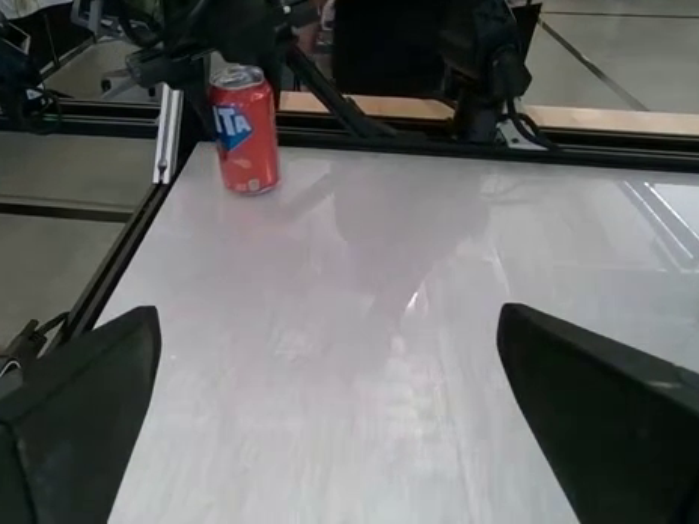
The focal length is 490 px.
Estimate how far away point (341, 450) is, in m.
0.31
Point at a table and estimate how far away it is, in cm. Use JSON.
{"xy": [273, 268], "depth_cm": 44.6}
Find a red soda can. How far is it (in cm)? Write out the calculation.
Pixel: (244, 128)
Edges: (217, 132), (274, 124)
Size in pixels = sqrt((274 - 217)^2 + (132 - 124)^2) = 58 px
Real size: about 5.8 cm
Distance from the camera = focal length * real size / size in pixels = 490 * 5.8 / 58 = 49.0 cm
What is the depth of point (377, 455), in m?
0.31
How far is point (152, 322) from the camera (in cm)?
10.1
